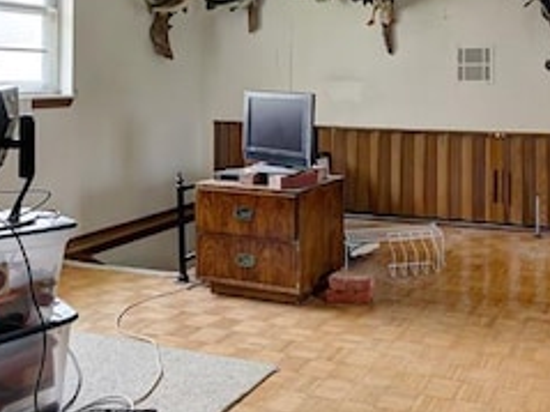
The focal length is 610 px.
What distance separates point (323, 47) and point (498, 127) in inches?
67.4

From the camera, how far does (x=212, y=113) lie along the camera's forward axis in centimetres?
605

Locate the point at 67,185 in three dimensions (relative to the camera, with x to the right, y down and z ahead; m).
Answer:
(-1.37, -0.20, 4.93)

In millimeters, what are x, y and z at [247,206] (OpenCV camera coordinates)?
(-118, -19, 3601)

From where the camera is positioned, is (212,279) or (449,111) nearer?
(212,279)

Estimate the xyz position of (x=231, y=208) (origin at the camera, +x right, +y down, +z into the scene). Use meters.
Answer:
(-0.20, -0.01, 3.66)

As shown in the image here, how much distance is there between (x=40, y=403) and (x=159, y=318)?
993mm

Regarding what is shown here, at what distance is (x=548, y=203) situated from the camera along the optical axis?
14.6 ft

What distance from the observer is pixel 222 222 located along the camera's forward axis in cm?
371

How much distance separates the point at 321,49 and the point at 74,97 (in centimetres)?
190

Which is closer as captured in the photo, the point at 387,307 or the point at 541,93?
the point at 387,307

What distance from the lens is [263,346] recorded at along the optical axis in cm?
306

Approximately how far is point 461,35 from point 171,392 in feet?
11.0

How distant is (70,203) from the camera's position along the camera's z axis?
496 cm

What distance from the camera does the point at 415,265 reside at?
4.01 m

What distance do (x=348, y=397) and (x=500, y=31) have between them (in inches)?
126

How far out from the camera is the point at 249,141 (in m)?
3.97

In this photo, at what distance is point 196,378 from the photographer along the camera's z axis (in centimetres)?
280

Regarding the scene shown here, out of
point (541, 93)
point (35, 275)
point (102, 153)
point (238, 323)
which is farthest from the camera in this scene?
point (102, 153)

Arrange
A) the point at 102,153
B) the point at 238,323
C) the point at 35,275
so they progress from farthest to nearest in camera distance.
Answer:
the point at 102,153, the point at 238,323, the point at 35,275

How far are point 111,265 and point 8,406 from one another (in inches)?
95.7

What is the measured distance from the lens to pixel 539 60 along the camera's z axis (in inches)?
171

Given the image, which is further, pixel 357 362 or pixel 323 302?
pixel 323 302
